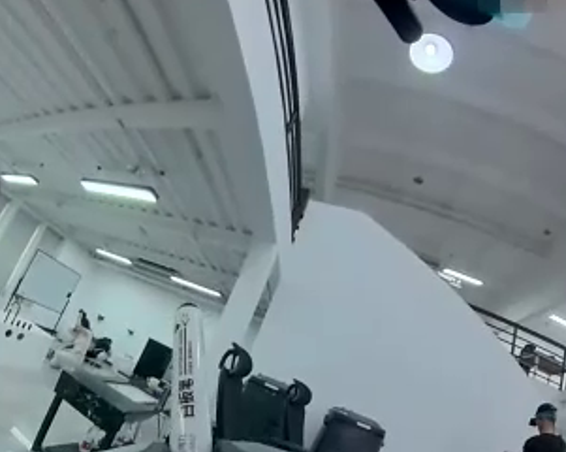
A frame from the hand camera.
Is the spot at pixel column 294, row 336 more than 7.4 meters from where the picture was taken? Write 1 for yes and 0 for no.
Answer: 0
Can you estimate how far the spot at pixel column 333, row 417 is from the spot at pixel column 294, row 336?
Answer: 1.3 meters.
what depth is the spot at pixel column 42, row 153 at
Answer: 3.3 meters.
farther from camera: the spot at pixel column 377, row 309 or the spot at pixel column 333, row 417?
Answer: The spot at pixel column 377, row 309.
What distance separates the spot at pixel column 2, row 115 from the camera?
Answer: 2.7 meters.
